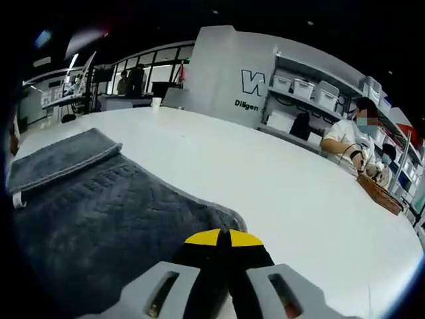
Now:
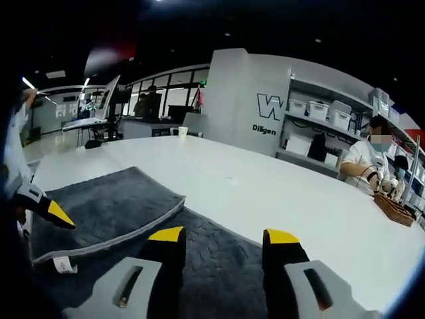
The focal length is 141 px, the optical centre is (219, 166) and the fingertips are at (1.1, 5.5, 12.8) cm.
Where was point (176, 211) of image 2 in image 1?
[108, 155]
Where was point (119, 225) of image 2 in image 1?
[62, 168]
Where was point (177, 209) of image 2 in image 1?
[109, 152]
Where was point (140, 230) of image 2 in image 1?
[72, 168]
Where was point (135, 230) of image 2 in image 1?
[67, 167]
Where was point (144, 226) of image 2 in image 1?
[75, 165]
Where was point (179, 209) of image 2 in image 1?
[112, 154]
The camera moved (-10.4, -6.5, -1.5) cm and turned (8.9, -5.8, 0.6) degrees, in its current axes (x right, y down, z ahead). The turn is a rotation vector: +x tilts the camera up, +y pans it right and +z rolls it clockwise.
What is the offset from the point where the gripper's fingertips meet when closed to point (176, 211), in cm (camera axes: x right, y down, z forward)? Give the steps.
In image 1: (108, 155)
Lens distortion: too large to triangulate
Estimated depth ≈ 22.5 cm
Right of the camera ≈ -7.5 cm
Down from the camera ≈ 7.7 cm
Offset = (right, down, depth) - fingertips = (-7.5, 7.7, 22.5) - (1.1, 5.5, 12.8) = (-8.6, 2.2, 9.7) cm
If I closed now, would that point be between the fingertips? no
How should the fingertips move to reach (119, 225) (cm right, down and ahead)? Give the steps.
In image 1: (62, 168)
Lens distortion: too large to triangulate
Estimated depth ≈ 16.3 cm
Right of the camera ≈ -15.5 cm
Down from the camera ≈ 9.2 cm
Offset = (right, down, depth) - fingertips = (-15.5, 9.2, 16.3) - (1.1, 5.5, 12.8) = (-16.6, 3.7, 3.5) cm
If I closed now, would that point be between the fingertips? no
